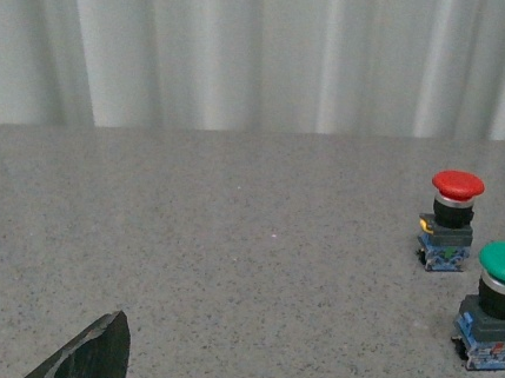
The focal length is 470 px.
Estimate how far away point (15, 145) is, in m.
0.615
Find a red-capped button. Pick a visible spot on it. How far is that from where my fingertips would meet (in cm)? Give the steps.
Where the fingertips would meet: pixel (312, 322), depth ~ 10.2 cm
Red-capped button: pixel (458, 186), depth ~ 35.0 cm
Ahead = object depth - fingertip depth = 35.0 - 10.2 = 24.8 cm
Right of the fingertips ~ 13.1 cm
Down from the fingertips ~ -4.9 cm
Total distance = sqrt(ahead**2 + right**2 + down**2) = sqrt(24.8**2 + 13.1**2 + (-4.9)**2) = 28.5 cm
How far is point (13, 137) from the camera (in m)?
0.647
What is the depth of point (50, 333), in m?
0.309
